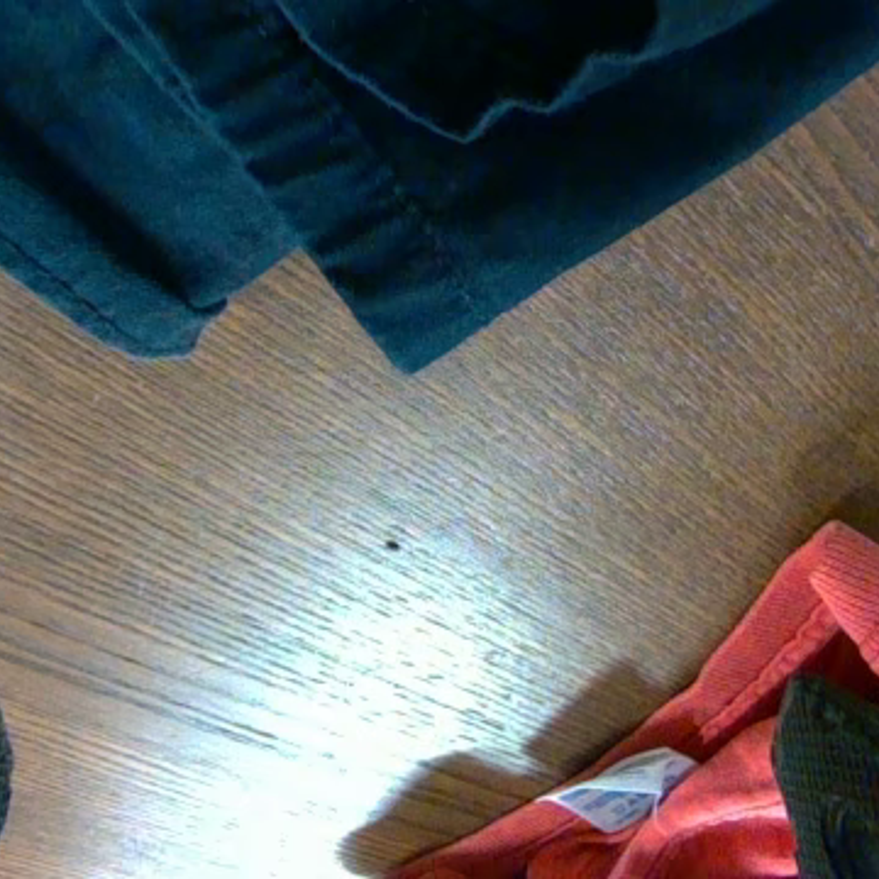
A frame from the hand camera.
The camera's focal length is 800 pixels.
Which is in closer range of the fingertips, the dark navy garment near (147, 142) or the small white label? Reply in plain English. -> The fingertips lie closer to one of the dark navy garment and the small white label: the dark navy garment.
